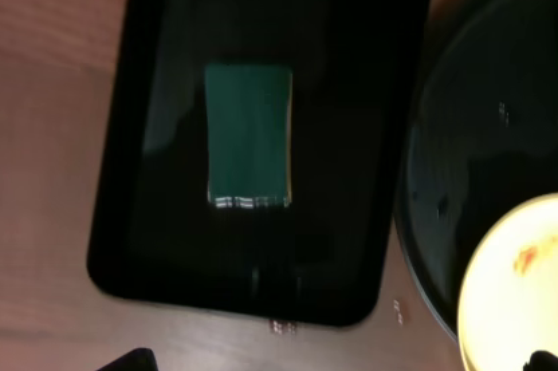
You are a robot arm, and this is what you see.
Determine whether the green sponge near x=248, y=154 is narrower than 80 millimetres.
Yep.
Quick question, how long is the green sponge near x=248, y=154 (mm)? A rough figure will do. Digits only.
95
